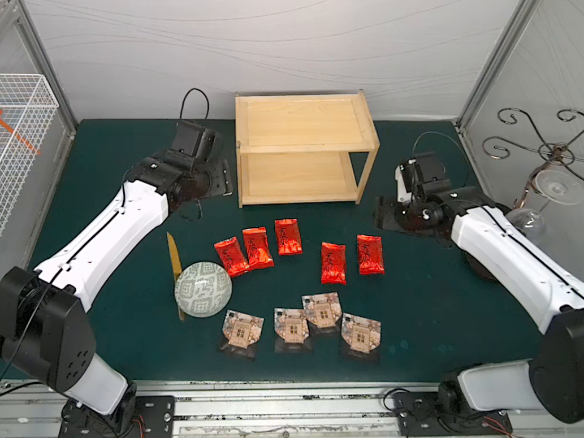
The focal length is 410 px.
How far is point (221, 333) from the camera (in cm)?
85.0
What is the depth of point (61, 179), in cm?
110.4
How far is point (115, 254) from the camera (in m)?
0.501
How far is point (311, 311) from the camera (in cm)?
87.2
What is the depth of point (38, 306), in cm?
49.1
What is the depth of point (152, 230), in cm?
57.2
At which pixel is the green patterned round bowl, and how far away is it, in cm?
(203, 289), 90.2 cm
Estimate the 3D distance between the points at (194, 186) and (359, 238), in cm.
51.1
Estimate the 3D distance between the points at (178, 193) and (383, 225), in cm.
40.5
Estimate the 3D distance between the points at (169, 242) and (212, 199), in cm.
27.7
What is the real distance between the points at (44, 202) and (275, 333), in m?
0.707
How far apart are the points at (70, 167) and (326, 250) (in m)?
0.726
